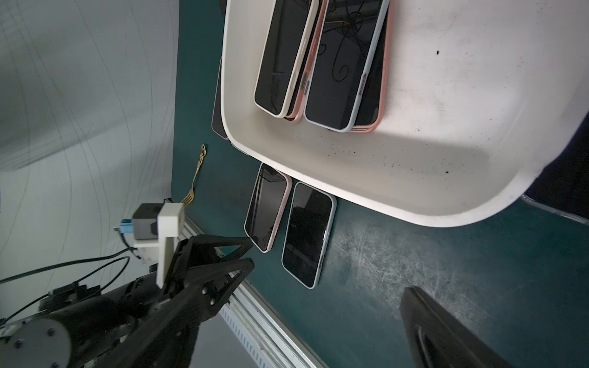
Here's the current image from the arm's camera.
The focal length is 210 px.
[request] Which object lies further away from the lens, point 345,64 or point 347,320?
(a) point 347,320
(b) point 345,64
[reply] (a)
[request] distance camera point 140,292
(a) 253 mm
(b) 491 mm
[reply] (a)
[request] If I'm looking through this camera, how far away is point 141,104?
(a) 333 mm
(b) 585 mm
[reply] (b)
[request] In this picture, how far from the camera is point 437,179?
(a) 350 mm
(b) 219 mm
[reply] (b)
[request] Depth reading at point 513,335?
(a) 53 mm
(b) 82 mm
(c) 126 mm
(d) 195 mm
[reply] (d)
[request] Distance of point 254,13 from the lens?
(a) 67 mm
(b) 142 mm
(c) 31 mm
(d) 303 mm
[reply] (d)
